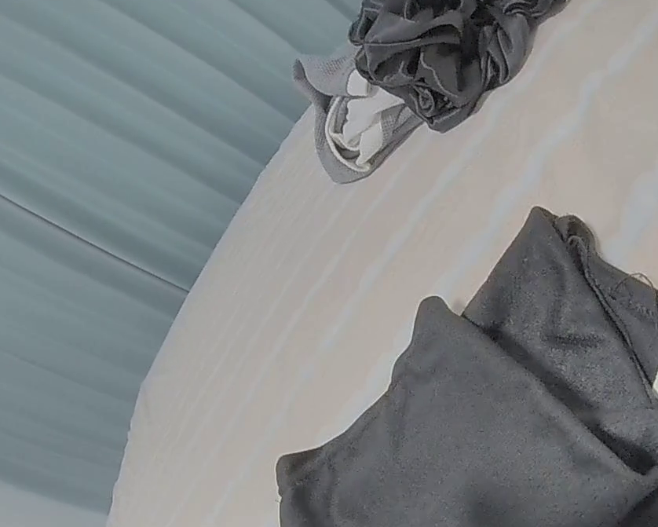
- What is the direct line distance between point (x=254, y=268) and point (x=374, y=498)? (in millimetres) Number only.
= 483
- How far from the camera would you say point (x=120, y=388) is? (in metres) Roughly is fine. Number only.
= 1.82
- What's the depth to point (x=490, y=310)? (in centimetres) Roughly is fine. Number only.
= 17
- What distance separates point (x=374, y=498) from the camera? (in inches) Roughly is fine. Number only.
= 7
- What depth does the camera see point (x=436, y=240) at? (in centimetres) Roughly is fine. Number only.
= 24
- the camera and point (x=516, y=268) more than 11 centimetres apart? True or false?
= True.
